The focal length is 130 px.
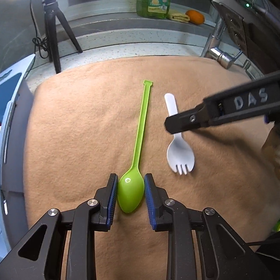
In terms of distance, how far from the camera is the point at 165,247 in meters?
0.100

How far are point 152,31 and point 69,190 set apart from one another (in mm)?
444

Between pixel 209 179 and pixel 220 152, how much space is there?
0.042 metres

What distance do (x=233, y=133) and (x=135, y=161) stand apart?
155mm

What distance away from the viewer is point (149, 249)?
98 mm

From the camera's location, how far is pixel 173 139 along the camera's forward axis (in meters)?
0.152

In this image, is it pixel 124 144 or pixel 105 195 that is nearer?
pixel 105 195

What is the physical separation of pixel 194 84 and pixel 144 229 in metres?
0.223

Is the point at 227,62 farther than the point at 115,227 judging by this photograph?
Yes

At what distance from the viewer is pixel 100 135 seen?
145 millimetres

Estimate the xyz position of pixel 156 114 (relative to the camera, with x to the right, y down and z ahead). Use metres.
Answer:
(0.021, -0.032, 0.165)

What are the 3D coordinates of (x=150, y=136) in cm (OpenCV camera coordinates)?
(1.2, -0.4, 15.0)

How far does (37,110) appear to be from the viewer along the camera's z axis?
0.487 feet

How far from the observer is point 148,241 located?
10.2cm

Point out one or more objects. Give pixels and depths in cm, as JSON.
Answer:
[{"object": "fuzzy tan cloth", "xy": [82, 133], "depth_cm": 14.2}, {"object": "green spoon", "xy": [136, 151], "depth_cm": 13.9}]

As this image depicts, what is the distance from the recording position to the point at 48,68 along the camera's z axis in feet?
0.845

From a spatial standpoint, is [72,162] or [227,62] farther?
[227,62]

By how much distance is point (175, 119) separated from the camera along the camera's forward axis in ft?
0.415
